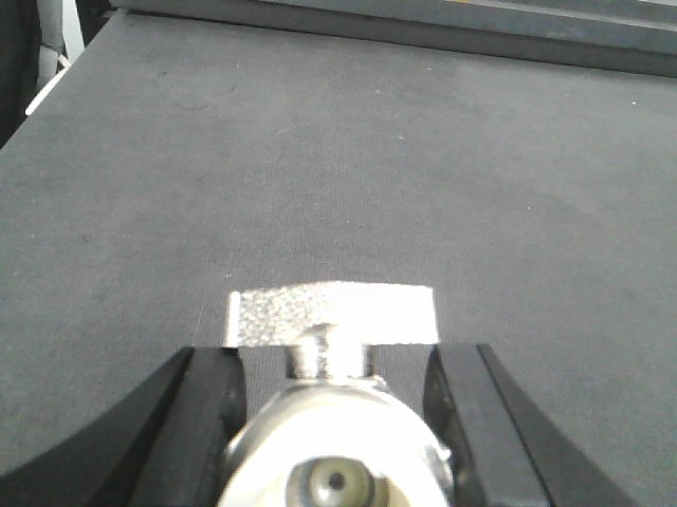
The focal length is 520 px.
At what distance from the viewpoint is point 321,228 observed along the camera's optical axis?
1.666ft

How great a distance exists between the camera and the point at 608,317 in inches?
18.35

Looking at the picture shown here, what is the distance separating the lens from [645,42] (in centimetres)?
88.9

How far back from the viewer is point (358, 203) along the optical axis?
0.548 m

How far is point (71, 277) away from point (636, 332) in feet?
1.563

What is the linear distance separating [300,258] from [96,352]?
18.0 centimetres

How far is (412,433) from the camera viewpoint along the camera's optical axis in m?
0.087

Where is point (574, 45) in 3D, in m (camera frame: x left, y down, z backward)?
(-0.421, -0.314, -0.895)

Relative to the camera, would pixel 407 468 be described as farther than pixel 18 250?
No

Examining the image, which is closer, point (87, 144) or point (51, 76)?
point (87, 144)

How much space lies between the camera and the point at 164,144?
585mm

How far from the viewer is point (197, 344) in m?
0.370

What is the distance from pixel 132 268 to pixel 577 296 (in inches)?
15.45

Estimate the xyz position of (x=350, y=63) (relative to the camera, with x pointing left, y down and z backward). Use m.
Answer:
(-0.038, -0.254, -0.799)

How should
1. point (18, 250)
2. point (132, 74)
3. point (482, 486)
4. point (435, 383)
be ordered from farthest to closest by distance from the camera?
point (132, 74), point (18, 250), point (435, 383), point (482, 486)

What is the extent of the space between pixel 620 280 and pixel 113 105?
0.588 meters

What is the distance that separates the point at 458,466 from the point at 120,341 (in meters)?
0.350

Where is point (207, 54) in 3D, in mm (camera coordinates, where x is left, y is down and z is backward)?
(172, -259, -771)

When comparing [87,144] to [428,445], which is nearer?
[428,445]

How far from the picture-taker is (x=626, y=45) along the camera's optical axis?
89.3 centimetres

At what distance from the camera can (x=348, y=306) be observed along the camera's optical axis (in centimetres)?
10.2

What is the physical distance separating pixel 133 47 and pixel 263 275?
0.492 metres

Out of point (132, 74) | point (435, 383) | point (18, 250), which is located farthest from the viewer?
point (132, 74)
